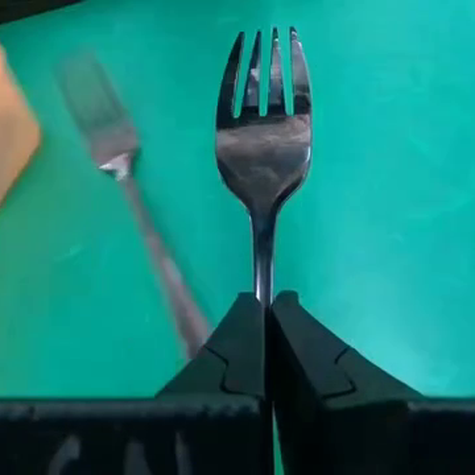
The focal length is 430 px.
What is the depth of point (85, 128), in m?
0.223
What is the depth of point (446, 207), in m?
0.173
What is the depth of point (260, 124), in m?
0.117
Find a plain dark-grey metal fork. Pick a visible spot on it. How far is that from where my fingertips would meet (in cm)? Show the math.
Where the fingertips would meet: pixel (262, 313), depth ≈ 10.9 cm
Plain dark-grey metal fork: pixel (263, 143), depth ≈ 11.5 cm
Forward = object depth - fingertip depth = 11.5 - 10.9 = 0.6 cm
Right of the fingertips ≈ 0.1 cm
Down from the fingertips ≈ -4.4 cm
Total distance = sqrt(forward^2 + right^2 + down^2) = sqrt(0.6^2 + 0.1^2 + (-4.4)^2) = 4.4 cm
